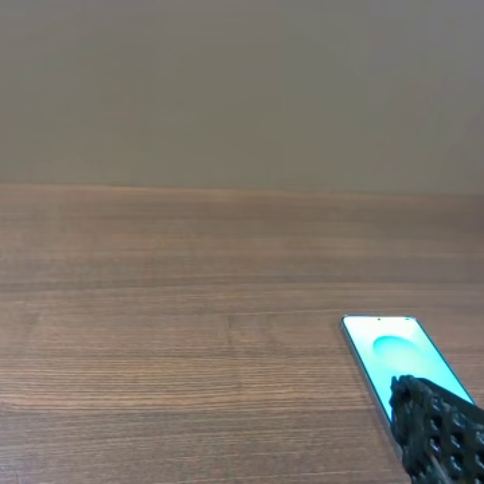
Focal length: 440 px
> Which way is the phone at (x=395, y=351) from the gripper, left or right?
right
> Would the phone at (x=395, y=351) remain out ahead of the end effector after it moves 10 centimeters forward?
Yes.
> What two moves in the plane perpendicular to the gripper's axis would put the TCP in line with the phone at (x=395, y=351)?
Right by 16.1 centimeters / down by 16.3 centimeters.
